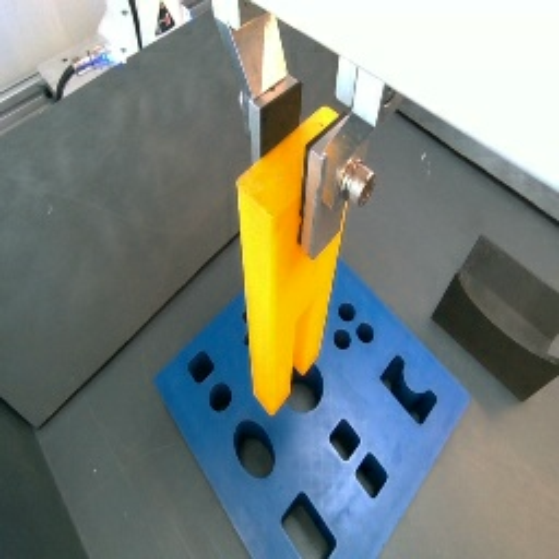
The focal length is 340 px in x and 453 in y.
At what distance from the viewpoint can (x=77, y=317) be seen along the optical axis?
37.3 centimetres

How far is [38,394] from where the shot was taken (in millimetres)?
365

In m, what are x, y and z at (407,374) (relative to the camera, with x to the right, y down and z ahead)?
(0.137, 0.071, 0.349)

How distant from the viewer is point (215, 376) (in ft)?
1.145

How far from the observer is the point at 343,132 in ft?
0.378

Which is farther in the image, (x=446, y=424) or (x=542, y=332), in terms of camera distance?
(x=542, y=332)

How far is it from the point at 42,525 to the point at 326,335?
0.298 meters

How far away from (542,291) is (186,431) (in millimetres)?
427

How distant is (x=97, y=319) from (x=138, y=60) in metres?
0.218

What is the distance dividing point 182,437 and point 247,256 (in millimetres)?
273

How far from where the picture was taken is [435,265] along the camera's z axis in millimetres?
467

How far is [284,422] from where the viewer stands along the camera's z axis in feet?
1.080

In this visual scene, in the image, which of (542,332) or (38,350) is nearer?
(38,350)

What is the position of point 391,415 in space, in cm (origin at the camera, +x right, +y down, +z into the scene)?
(11.6, 9.8, 33.1)

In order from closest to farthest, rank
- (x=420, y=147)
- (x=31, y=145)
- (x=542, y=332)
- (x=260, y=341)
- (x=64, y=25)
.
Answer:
(x=260, y=341), (x=31, y=145), (x=542, y=332), (x=420, y=147), (x=64, y=25)

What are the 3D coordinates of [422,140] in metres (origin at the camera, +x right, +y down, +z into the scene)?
(0.254, -0.180, 0.576)

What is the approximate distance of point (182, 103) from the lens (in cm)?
39.8

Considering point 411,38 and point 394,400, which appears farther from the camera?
point 394,400

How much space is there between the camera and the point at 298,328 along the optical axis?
0.219 meters

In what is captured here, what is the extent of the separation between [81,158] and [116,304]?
0.426ft

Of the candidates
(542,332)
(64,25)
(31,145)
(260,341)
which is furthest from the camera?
(64,25)

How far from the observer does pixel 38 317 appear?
13.58 inches

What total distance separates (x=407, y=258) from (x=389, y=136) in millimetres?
197
